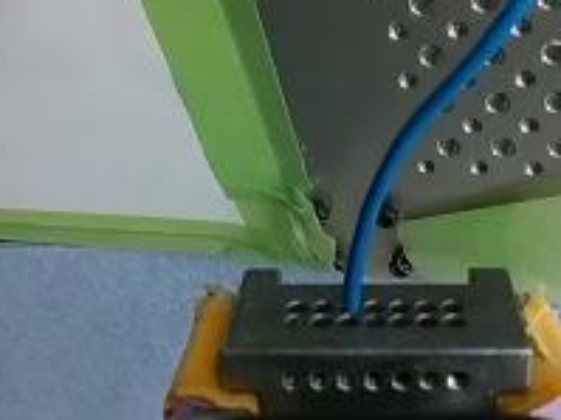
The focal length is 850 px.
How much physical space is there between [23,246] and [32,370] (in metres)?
0.089

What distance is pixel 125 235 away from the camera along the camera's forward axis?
43.2 cm

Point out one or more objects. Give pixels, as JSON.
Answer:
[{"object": "blue cable", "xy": [435, 100]}]

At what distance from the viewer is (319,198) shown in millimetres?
356

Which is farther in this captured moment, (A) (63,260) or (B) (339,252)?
(A) (63,260)

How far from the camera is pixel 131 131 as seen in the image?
36.8 cm

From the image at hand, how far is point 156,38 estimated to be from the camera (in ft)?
1.052

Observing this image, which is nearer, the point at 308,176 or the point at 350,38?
the point at 350,38

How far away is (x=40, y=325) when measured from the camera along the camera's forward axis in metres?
0.491

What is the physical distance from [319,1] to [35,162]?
7.20 inches

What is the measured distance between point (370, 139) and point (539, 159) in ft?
0.209

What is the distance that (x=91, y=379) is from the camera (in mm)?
506

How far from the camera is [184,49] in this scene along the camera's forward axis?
1.051ft

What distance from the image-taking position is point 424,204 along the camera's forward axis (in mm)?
337

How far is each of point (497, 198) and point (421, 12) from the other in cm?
8.6

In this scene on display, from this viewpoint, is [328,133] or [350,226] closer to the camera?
[328,133]

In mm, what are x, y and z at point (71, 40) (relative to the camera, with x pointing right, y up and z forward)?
(-80, 66, 339)

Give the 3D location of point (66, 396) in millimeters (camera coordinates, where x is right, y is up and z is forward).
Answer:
(-126, -110, 517)
